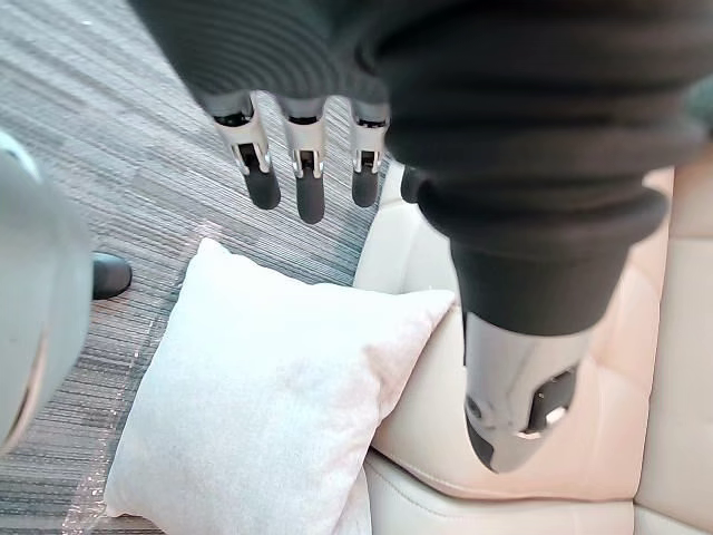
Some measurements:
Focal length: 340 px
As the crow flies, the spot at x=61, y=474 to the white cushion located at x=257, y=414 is 327 mm.
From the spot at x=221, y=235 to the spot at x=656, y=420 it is 825 mm.
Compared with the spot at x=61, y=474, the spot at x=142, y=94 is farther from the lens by 80 mm.
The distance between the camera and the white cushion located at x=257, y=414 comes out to 366 mm.
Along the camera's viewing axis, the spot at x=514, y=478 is 368 mm out.
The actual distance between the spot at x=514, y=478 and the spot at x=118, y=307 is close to 564 mm.
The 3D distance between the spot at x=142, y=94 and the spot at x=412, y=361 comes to 574 mm.
